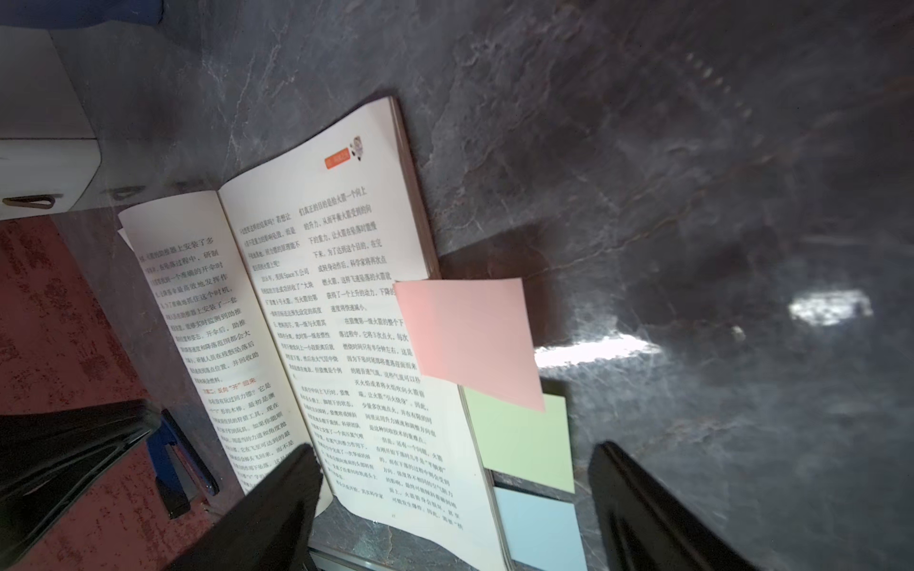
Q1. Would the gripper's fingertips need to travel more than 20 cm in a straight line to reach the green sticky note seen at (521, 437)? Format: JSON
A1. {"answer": false}

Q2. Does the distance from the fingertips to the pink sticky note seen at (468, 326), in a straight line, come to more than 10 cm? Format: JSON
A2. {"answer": false}

